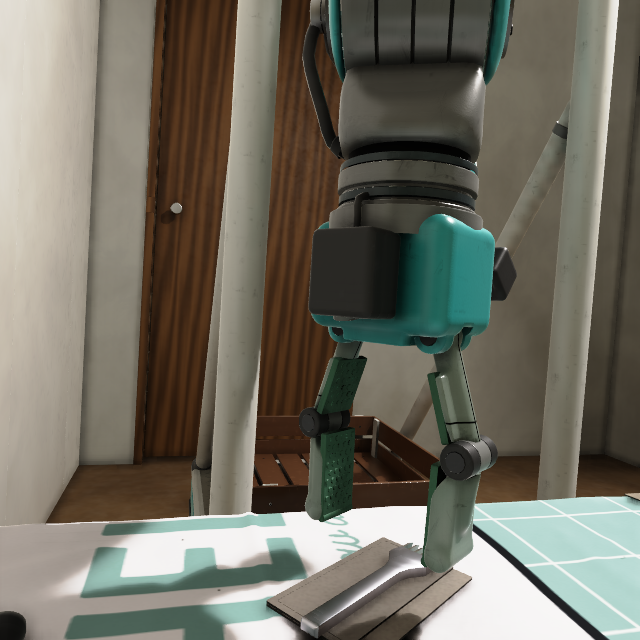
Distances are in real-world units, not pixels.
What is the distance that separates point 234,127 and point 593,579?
0.596m

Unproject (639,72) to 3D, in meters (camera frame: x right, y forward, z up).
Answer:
(1.548, 2.506, 1.199)

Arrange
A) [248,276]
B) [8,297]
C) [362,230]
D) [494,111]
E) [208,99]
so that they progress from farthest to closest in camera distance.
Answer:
1. [494,111]
2. [208,99]
3. [8,297]
4. [248,276]
5. [362,230]

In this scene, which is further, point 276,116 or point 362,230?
point 276,116

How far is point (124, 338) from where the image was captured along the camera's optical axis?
1.970 m

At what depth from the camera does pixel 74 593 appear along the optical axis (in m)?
0.230

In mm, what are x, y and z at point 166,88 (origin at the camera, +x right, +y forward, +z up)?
(-599, 2019, 904)

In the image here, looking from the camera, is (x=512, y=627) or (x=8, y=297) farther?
(x=8, y=297)

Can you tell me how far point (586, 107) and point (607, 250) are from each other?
2010 millimetres

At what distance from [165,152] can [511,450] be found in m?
2.023

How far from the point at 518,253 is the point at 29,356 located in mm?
2030

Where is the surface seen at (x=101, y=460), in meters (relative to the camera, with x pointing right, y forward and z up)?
(-0.834, 1.973, -0.536)

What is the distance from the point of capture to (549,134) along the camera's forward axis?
240.5 centimetres

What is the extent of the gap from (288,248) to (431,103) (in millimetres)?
1993

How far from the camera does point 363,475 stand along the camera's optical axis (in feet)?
4.210

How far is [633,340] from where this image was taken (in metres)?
2.460

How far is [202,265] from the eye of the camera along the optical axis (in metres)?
2.093

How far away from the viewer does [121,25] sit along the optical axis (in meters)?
1.905

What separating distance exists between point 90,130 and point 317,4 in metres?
1.865

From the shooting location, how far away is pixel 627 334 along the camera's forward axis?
8.186ft

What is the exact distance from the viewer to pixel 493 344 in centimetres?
239.1

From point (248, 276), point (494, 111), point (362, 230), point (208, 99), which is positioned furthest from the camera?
point (494, 111)

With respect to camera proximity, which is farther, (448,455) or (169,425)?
(169,425)
